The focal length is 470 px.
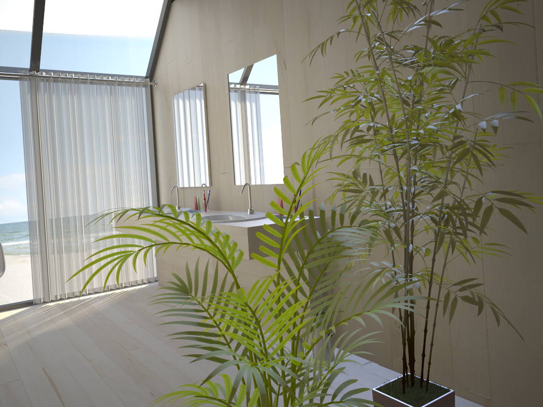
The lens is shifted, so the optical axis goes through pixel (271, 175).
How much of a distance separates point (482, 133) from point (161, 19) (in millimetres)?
3557

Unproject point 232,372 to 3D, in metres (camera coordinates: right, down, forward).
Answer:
(-0.21, 1.06, 2.52)

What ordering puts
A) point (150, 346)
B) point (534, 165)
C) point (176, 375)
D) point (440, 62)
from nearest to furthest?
point (440, 62) → point (534, 165) → point (176, 375) → point (150, 346)

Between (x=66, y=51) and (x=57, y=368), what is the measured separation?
12960 millimetres

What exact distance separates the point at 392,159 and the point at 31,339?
276 cm

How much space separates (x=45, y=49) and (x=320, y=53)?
43.0 feet

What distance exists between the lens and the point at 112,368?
2.68m

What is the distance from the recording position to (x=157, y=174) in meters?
4.94

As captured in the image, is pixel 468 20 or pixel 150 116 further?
pixel 150 116

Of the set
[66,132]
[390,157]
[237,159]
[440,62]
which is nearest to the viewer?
[440,62]

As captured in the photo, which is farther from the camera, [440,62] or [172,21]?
[172,21]

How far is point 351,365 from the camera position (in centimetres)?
251

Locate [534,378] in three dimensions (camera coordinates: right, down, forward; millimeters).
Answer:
(1029, 797, 1838)

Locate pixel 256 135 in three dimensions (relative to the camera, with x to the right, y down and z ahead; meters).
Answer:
(-0.11, -0.29, 3.37)

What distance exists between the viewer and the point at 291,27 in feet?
9.72

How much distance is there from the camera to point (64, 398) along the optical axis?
2340mm

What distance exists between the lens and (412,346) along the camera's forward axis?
5.41 ft

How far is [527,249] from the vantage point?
1.83m

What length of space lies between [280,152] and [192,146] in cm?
129

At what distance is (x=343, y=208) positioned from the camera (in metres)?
1.45

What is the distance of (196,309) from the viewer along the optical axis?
132 centimetres

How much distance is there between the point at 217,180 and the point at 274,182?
0.81 m

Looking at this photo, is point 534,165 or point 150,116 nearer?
point 534,165
